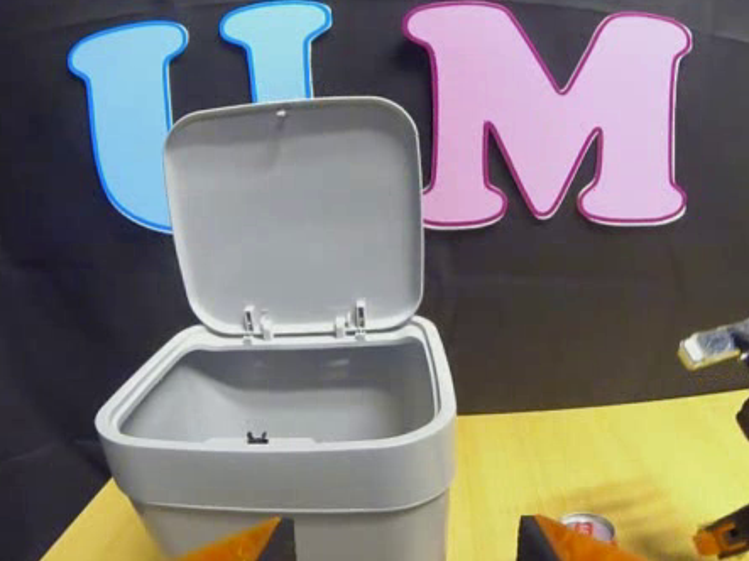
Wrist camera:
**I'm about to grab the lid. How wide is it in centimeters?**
Around 19.6 cm.

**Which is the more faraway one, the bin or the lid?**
The lid.

